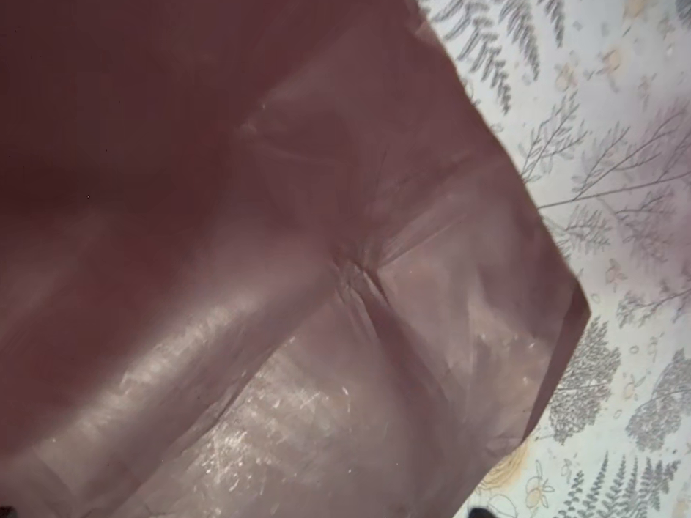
[request] What's the distance from my viewpoint to the creased paper at (17, 174)? (Unit: cm) Reply in plain English.
[reply] Somewhere near 11.9 centimeters.
[request] Estimate how far the point at (370, 2) lies from the creased paper at (17, 174) in the physical scene. (Unit: cm) Reply in plain English.
[reply] My estimate is 12.5 centimeters.
[request] From the camera, how far is the point at (503, 113)? (Unit: cm) Reply in plain English.
[reply] About 21.8 centimeters.
[request] Is the point at (370, 2) more than 9 centimeters from where the picture was taken? True or false?
[reply] true
[request] When you look at this picture and think about how far things are from the camera, which would you say is nearer, the point at (279, 231) or the point at (388, 294)? Reply in plain English.
[reply] Going with the point at (279, 231).
[request] Estimate the real-world distance between the point at (566, 191) and the point at (353, 302). (Unit: cm) Reply in plain English.
[reply] It comes to 12.0 centimeters.
[request] depth of the point at (566, 191)
(Unit: cm) Reply in plain English.
[reply] About 25.0 centimeters from the camera.
[request] What's the as-the-crow-flies distance from the point at (279, 231) to the point at (503, 113)? (Unit: cm) Reply in plain English.
[reply] My estimate is 10.9 centimeters.
